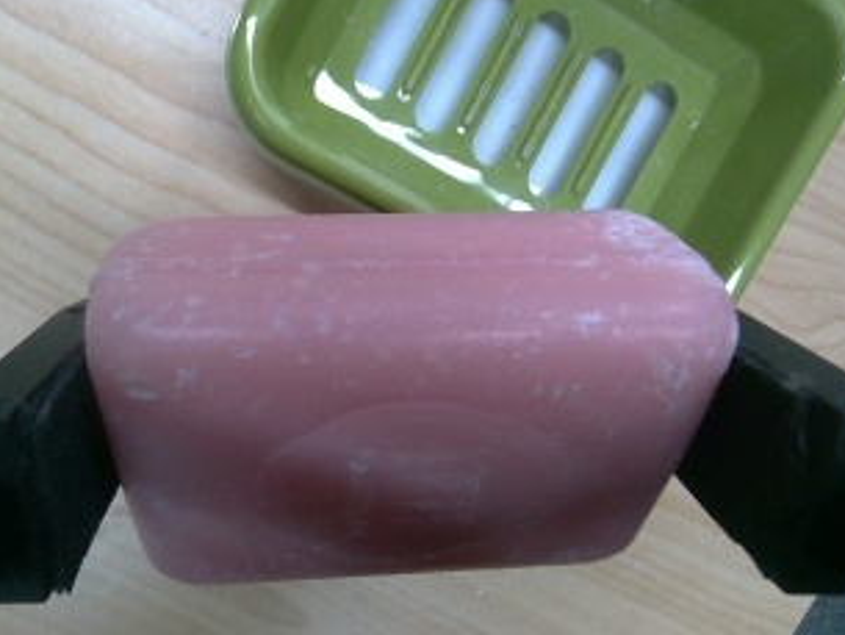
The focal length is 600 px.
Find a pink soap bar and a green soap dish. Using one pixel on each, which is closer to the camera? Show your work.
Pink soap bar: at (403, 389), depth ≈ 6.3 cm
Green soap dish: at (461, 90), depth ≈ 14.7 cm
Compare the depths: 6.3 < 14.7
Answer: pink soap bar
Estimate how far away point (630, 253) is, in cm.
6.7
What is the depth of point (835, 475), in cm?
6.1
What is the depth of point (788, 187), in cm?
13.3
